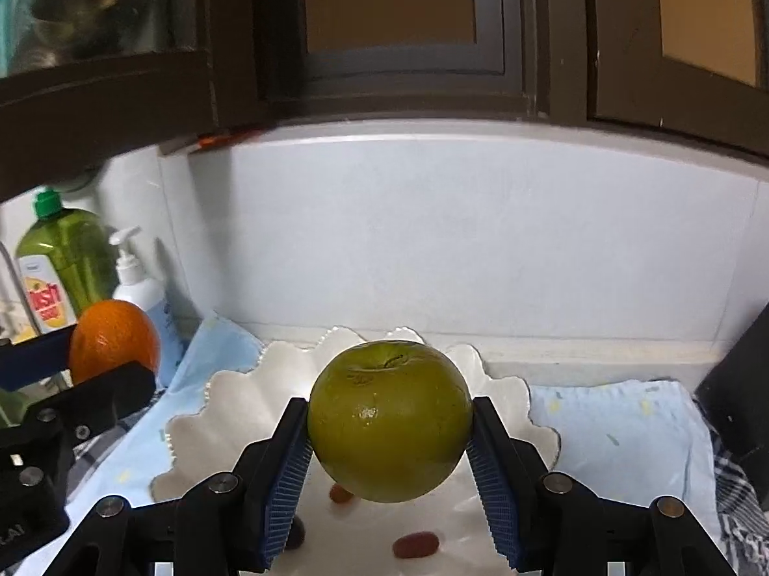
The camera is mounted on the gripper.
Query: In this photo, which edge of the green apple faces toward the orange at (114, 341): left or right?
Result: Left.
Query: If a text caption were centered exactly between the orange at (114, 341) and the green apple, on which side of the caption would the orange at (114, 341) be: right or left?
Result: Left.
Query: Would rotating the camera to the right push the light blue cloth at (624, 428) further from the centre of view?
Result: No.
